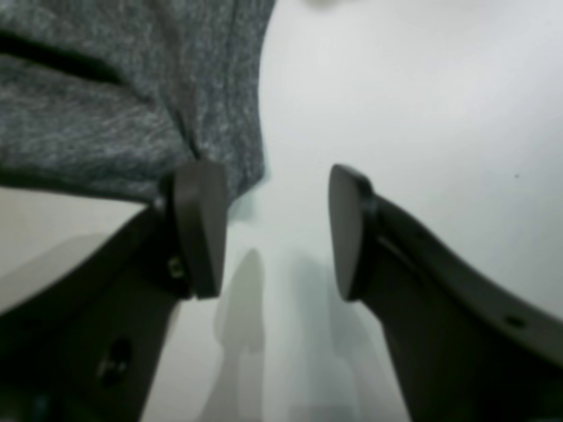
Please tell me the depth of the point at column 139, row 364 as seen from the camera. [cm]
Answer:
7.5 cm, roughly.
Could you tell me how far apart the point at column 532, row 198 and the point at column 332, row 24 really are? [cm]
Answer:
Best guess: 16.3 cm.
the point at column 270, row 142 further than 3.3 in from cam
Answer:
yes
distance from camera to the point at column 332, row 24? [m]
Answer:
0.176 m.
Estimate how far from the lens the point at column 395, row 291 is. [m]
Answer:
Depth: 0.079 m.
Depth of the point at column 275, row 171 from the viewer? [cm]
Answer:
It's roughly 17.0 cm from the lens.
